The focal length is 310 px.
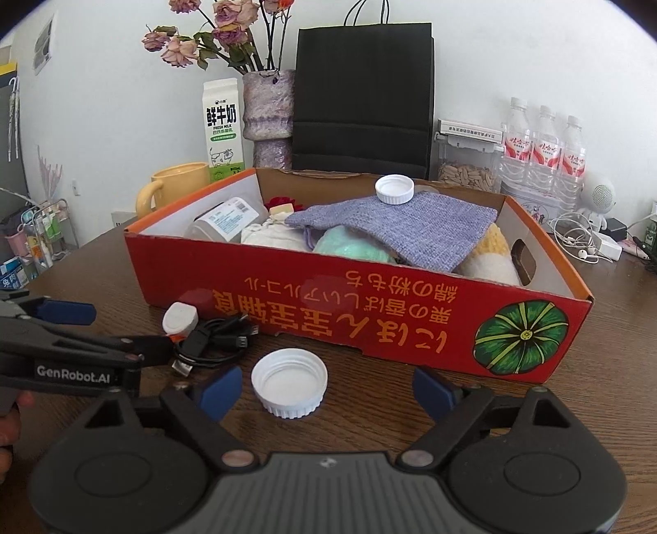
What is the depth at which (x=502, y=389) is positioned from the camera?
16.5 cm

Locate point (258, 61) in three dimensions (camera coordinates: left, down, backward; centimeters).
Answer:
(13.8, -45.5, -45.1)

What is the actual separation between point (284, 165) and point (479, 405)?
0.600 m

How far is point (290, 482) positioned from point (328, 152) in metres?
0.555

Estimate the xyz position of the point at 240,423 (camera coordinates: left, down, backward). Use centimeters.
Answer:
(4.8, 6.8, -15.0)

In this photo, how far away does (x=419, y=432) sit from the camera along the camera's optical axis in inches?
5.72

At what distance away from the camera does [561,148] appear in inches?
15.50

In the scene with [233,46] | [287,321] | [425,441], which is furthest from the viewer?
[233,46]

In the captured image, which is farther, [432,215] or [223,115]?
[223,115]

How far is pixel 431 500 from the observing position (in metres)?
0.043

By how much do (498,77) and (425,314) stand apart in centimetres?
56.2

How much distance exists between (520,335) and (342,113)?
478mm

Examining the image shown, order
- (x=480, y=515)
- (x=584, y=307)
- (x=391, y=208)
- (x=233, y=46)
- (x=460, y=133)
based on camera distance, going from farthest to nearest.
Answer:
1. (x=233, y=46)
2. (x=460, y=133)
3. (x=391, y=208)
4. (x=584, y=307)
5. (x=480, y=515)

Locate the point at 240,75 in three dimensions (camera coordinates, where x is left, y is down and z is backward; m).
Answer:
(0.217, -0.540, -0.581)

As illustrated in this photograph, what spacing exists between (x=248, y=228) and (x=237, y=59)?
1.572ft

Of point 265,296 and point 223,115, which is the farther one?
point 223,115

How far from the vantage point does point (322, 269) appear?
0.161 metres

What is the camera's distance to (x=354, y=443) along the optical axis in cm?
14.2

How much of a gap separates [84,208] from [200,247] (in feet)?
5.128

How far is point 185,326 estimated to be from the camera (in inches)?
7.80

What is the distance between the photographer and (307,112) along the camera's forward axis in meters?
0.489

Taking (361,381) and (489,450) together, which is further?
(361,381)

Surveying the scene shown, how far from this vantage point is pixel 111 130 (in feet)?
2.676
